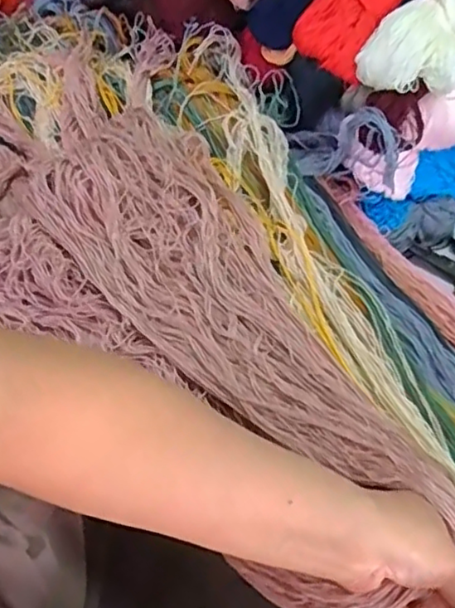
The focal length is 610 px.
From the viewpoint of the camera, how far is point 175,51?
60.6 cm

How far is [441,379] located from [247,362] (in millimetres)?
159

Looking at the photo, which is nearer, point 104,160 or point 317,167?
point 104,160

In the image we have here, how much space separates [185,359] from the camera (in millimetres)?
475

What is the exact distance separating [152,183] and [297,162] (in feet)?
0.493

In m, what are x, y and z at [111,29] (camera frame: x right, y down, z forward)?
(-0.127, -0.299, 0.651)

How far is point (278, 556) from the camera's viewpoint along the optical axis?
1.144 feet

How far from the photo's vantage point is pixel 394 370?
497 millimetres

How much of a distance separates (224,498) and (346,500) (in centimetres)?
6.7

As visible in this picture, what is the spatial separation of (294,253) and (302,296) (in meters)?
0.041

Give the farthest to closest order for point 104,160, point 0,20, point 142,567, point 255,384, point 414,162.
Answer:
1. point 142,567
2. point 0,20
3. point 414,162
4. point 104,160
5. point 255,384

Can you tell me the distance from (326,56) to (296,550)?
413 mm

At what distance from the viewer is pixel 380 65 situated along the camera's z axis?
51.5 cm

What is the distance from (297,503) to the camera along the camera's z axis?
33.4cm

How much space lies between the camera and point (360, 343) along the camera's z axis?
1.661 feet

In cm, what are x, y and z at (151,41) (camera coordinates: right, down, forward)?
(-7.9, -27.0, 61.6)

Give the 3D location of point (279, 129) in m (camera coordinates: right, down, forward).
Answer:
(0.050, -0.170, 0.590)

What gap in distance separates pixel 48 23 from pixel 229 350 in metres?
0.434

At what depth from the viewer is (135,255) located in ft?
1.693

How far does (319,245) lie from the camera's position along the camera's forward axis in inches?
21.58

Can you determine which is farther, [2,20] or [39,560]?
[2,20]

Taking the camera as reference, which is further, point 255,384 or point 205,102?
point 205,102

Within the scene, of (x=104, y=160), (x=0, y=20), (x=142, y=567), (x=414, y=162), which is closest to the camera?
(x=104, y=160)
